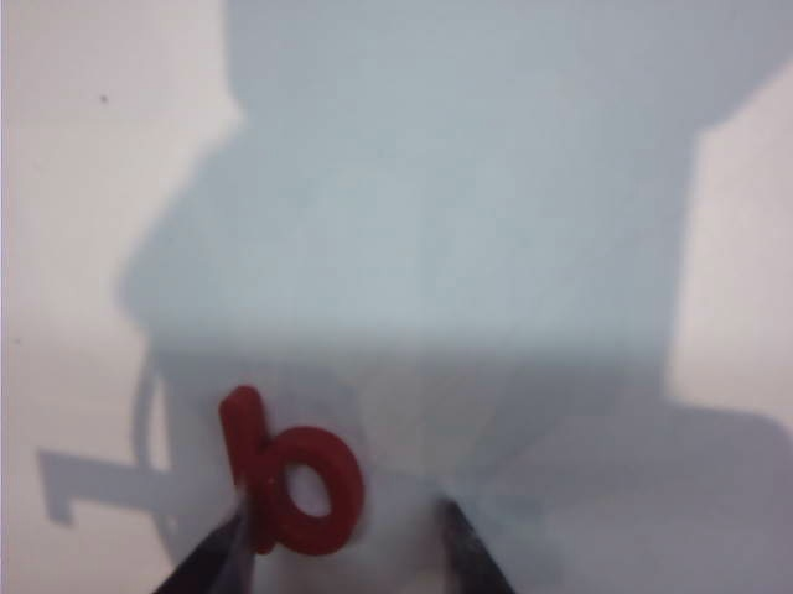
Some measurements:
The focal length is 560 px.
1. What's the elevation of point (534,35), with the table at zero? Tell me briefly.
Relative to the table, the height of point (534,35) is 0.0 cm.
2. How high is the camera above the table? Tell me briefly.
The camera is 8.2 cm above the table.
